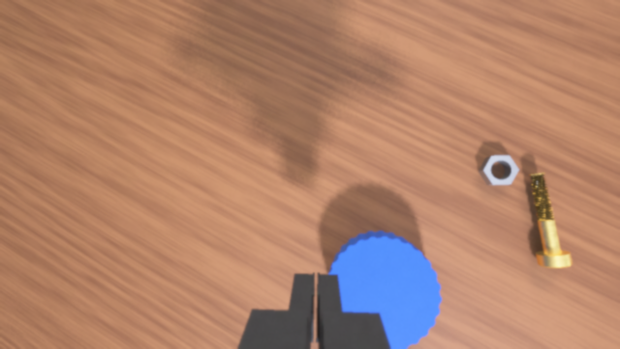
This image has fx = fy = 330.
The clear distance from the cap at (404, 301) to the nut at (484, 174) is 5.5 centimeters.
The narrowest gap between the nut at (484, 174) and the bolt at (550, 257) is 0.6 centimeters.
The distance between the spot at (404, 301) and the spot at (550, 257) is 8.0 centimeters.
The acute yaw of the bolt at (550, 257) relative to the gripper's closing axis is 80°.
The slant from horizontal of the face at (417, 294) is 0°.
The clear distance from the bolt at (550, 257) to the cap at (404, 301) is 5.7 centimeters.
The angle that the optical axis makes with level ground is 81°.
